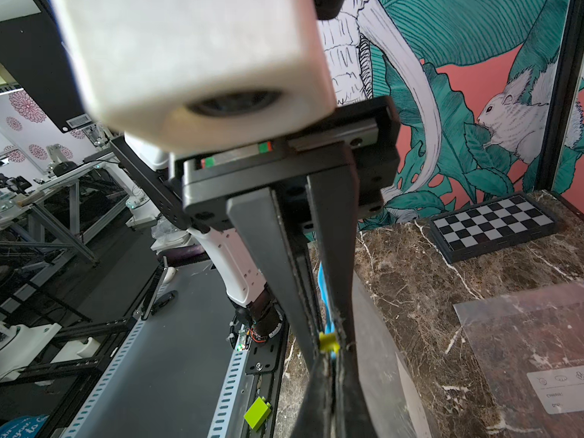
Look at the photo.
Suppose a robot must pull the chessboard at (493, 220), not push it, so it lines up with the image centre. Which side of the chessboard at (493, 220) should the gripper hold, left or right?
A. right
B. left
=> B. left
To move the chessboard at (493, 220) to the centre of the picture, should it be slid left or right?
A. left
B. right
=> A. left
